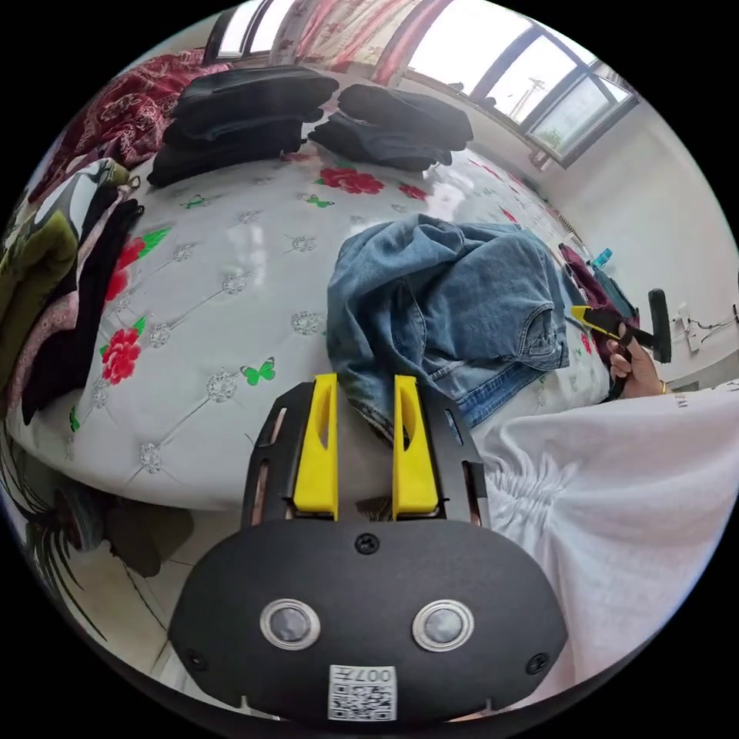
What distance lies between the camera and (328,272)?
28.9 cm

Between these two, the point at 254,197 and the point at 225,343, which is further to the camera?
the point at 254,197

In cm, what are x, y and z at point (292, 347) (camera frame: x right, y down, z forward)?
(-9.2, -3.2, 24.3)

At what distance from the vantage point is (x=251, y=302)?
243 mm

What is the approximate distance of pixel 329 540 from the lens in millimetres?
47

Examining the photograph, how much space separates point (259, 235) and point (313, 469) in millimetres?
362

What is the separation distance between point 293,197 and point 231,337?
1.031 ft

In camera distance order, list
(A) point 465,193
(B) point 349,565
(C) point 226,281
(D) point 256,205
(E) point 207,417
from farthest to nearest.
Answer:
1. (A) point 465,193
2. (D) point 256,205
3. (C) point 226,281
4. (E) point 207,417
5. (B) point 349,565

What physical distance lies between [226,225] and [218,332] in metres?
0.212

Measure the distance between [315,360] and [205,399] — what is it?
13.5 centimetres

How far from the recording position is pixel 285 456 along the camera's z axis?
0.242 feet

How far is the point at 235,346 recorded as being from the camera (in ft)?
0.727

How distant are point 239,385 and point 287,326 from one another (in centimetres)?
9.0

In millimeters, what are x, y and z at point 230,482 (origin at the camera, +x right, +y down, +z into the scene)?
(-146, 111, 179)

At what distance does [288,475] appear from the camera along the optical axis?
68 millimetres

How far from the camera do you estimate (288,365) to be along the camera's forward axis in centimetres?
23.5

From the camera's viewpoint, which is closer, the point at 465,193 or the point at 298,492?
the point at 298,492

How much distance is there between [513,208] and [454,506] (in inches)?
49.45

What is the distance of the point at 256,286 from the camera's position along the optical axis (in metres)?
0.251

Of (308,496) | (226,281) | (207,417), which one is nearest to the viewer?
(308,496)

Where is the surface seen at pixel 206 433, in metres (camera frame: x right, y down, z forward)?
(-0.173, 0.062, 0.183)

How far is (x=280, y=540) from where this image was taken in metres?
0.045

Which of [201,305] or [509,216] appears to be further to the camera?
[509,216]
